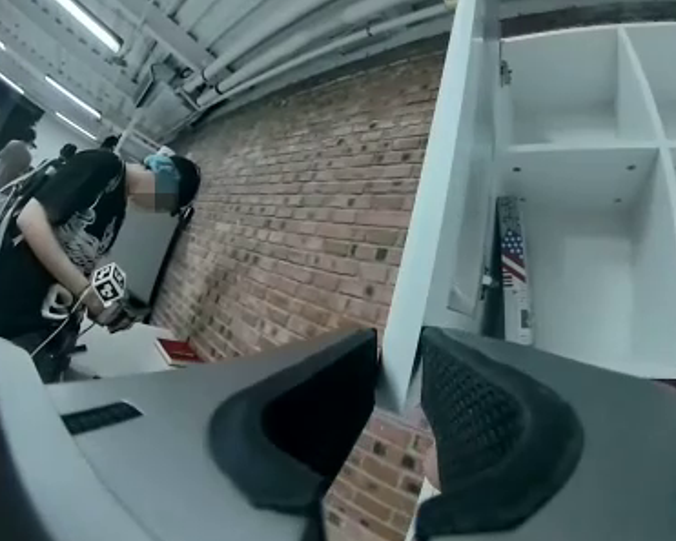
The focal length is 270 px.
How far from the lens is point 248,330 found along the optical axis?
1.19 m

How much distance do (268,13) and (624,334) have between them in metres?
2.48

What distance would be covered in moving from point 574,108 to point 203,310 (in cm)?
176.6

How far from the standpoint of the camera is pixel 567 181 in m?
0.37

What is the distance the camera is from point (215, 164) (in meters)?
2.01

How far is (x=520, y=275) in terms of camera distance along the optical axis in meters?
0.37

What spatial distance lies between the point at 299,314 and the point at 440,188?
37.34 inches

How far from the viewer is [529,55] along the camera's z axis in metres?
0.38

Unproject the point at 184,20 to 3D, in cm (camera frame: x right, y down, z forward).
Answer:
(-150.7, -200.8, 172.4)

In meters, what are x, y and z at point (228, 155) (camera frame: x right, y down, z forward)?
(-0.835, -0.794, 1.912)

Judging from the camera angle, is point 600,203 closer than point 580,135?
Yes

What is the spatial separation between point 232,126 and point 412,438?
2397 mm

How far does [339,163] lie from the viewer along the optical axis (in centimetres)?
109.6

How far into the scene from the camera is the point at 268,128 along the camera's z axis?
5.378ft

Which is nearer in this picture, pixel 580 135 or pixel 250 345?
pixel 580 135

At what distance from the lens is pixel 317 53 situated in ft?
4.21

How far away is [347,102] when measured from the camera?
119.2 centimetres

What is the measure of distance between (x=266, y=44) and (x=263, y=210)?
1.17 m

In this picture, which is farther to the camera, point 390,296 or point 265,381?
point 390,296

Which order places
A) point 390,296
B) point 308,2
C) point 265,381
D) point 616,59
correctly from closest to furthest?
point 265,381 < point 616,59 < point 390,296 < point 308,2

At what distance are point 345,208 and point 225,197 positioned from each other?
1038 mm

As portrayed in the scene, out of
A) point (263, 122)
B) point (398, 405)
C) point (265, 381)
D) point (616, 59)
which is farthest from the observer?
point (263, 122)

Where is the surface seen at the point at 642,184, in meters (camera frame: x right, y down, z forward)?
(0.516, -0.111, 0.278)
